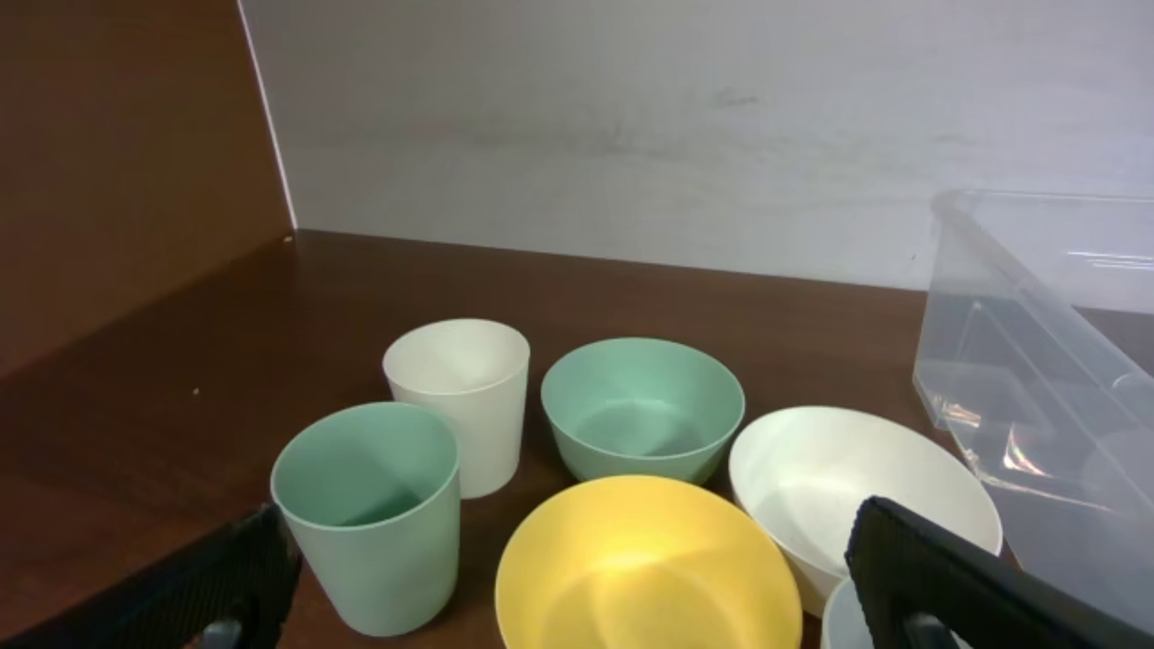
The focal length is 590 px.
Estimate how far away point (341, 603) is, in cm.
24.6
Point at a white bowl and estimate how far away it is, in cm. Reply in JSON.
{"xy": [819, 458], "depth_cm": 34.1}
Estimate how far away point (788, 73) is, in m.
0.521
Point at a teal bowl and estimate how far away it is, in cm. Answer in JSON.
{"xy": [642, 397], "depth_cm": 40.9}
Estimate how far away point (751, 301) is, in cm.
55.4
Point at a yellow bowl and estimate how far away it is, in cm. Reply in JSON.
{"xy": [639, 568], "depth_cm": 28.7}
